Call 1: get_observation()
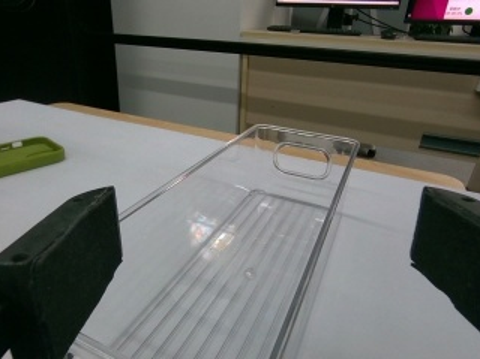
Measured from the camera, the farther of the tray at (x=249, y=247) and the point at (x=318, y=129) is the point at (x=318, y=129).
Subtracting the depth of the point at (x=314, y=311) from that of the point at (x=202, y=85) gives 142.9 cm.
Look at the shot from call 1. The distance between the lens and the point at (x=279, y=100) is 151.7 cm.
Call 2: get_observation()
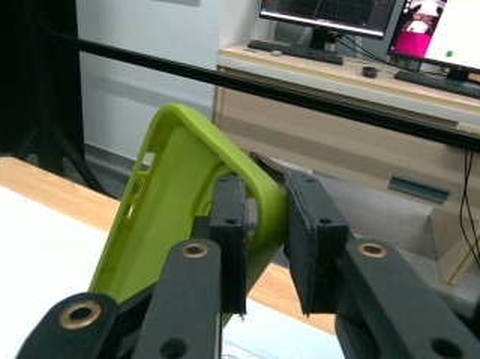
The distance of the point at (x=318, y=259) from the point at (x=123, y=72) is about 171.4 cm.
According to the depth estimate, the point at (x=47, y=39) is 132.2 cm from the camera.
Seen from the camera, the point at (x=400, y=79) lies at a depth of 130.7 cm.
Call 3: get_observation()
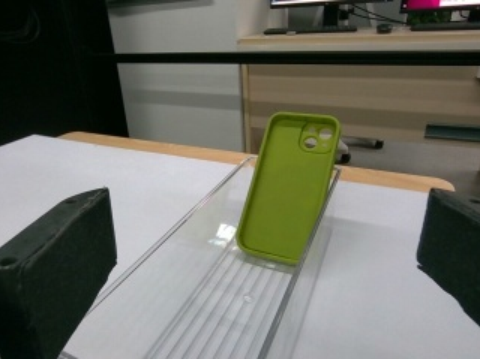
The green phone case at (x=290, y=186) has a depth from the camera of 32.2 cm.
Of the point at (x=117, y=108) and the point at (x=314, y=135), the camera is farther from the point at (x=117, y=108).
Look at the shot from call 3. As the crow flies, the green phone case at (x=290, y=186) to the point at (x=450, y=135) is 126.0 cm.
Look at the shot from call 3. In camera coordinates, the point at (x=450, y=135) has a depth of 129.1 cm.
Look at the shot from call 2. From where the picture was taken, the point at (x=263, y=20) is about 169.4 cm away.
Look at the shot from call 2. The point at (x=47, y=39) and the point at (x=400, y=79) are 144.6 cm apart.
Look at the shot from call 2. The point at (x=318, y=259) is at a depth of 7.4 cm.
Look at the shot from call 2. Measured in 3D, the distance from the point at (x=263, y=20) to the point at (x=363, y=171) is 95.3 cm.
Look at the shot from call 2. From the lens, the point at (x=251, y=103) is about 142.6 cm away.
